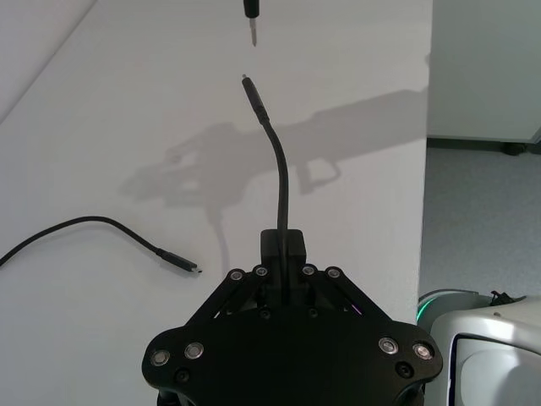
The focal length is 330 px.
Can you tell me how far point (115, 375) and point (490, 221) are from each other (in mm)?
1423

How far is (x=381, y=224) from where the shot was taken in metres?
0.280

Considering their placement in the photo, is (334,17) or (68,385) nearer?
(68,385)

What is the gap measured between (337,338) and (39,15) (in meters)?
0.622

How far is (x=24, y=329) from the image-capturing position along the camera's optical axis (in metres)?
0.247

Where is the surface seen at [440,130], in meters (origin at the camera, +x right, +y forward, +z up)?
(0.712, 1.375, 0.305)

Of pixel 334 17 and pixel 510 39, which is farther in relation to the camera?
pixel 510 39

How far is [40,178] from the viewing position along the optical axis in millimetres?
325

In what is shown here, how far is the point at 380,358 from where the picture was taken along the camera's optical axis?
0.323 ft

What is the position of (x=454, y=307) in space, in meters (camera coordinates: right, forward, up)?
(0.516, 0.922, -0.289)

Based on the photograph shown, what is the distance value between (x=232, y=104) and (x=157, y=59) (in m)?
0.148

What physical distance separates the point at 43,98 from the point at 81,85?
47mm

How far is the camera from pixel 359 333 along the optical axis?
106 millimetres

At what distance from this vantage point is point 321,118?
0.356 m

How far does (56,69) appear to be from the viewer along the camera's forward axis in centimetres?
44.2

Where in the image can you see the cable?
[280, 169]

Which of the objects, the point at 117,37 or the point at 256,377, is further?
the point at 117,37

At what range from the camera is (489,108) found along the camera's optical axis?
1224mm
